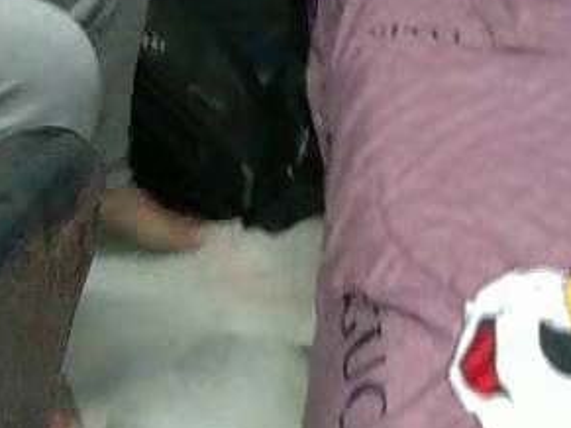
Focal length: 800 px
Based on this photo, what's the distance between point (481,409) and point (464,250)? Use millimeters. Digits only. 132
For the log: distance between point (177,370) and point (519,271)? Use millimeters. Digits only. 624
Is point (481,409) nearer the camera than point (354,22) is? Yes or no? yes
